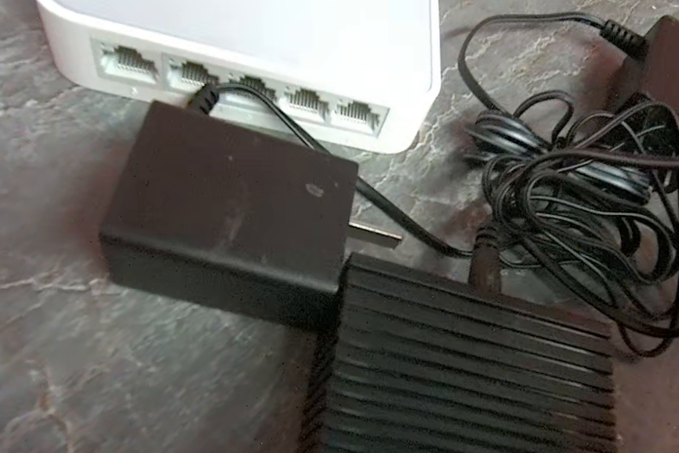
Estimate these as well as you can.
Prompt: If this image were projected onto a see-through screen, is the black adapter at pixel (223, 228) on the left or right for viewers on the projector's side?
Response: left

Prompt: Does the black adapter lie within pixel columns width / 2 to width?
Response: no

